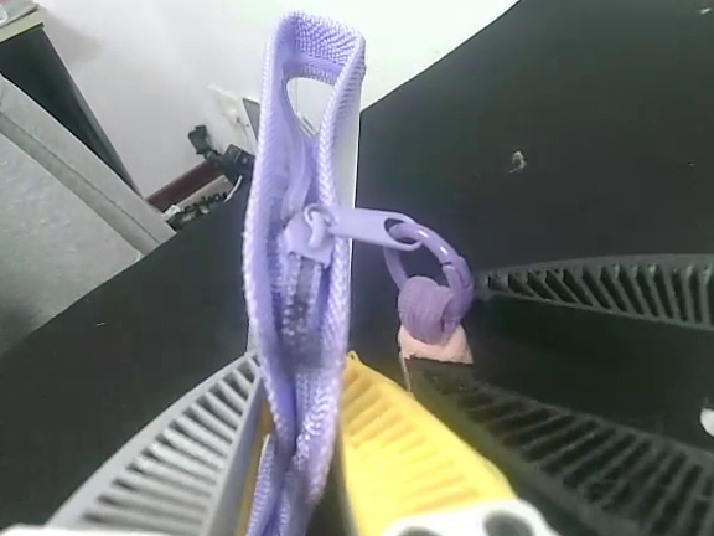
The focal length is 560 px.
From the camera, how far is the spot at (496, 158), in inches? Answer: 17.6 inches
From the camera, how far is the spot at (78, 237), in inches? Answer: 21.5 inches
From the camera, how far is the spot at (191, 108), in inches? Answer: 66.4 inches
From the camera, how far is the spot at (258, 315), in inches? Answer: 4.3 inches
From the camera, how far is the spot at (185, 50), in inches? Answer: 62.5 inches
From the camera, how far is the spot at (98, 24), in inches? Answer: 58.2 inches
